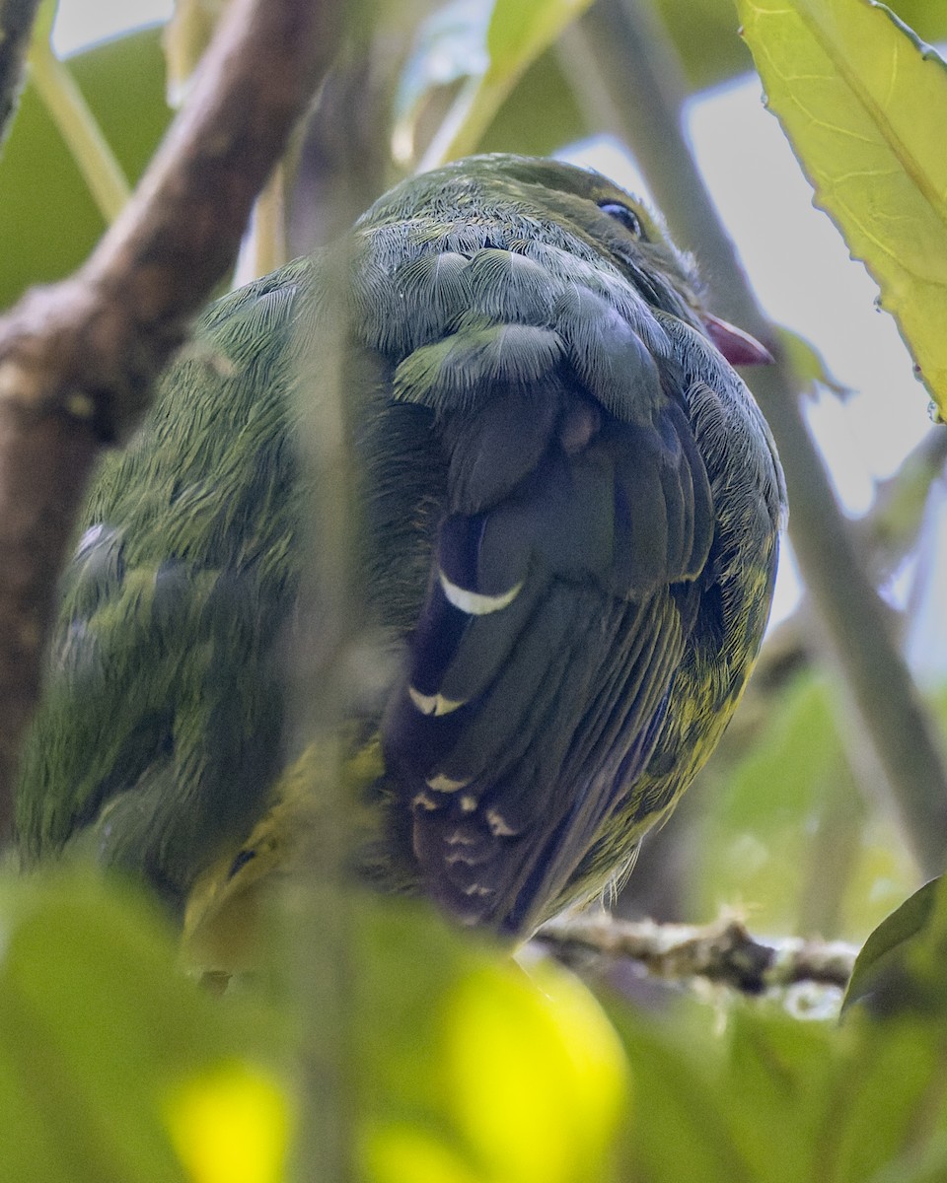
narrower than 4 centimetres, the perched bird?
a) No b) Yes
a)

need width of the blurred green stem at (79, 129)
0.5 centimetres.

How much jaw opening does the thin twig at (704, 952) require?
0.7 centimetres.

What's the camera's distance to the thin twig at (704, 952)?
a) 15.3 centimetres b) 27.8 centimetres
b)

From the camera, how far is the blurred green stem at (79, 129)?
a) 46.8 centimetres b) 28.1 centimetres
b)

Could you estimate how far the perched bird is from the camera?
a) 16.4 centimetres b) 23.4 centimetres c) 33.4 centimetres d) 47.8 centimetres
b)

